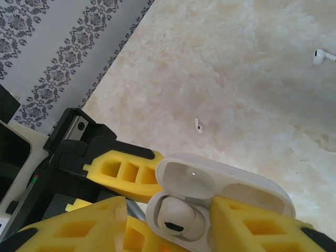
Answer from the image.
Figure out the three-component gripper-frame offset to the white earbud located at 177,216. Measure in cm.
Right by 0.3 centimetres; down by 0.1 centimetres; back by 0.5 centimetres

